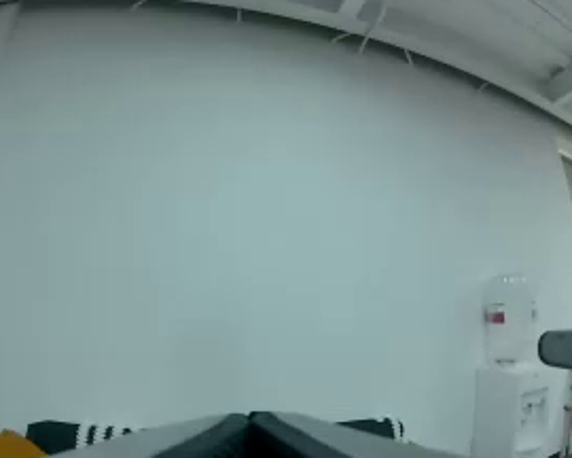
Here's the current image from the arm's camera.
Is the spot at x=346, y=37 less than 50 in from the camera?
nope
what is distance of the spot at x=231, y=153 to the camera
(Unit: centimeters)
Its depth is about 139.8 cm.
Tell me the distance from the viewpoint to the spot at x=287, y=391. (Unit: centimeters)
The camera is 120.5 cm from the spot at x=287, y=391.
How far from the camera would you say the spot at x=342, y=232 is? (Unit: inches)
Approximately 57.2 in.
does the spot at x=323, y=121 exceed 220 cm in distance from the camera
nope
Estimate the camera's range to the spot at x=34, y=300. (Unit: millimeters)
The depth is 1011 mm.
